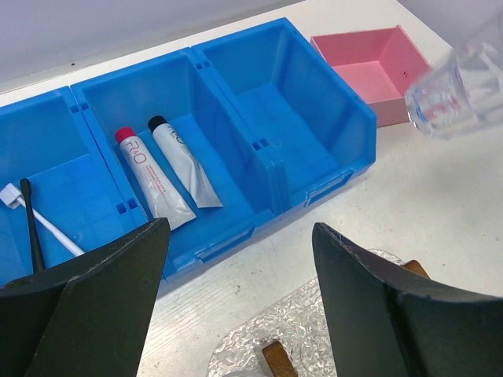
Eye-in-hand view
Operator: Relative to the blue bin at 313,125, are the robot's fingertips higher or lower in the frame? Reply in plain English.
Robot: In the frame, the robot's fingertips appear lower than the blue bin at 313,125.
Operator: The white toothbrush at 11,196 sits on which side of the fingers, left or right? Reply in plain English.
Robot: Left!
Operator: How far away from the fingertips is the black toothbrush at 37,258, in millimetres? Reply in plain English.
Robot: About 316 millimeters from the black toothbrush at 37,258.
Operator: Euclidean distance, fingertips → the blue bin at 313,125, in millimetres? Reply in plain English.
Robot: 362 millimeters away.
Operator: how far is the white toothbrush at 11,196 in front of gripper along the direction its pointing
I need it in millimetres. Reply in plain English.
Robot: Still 147 millimeters.
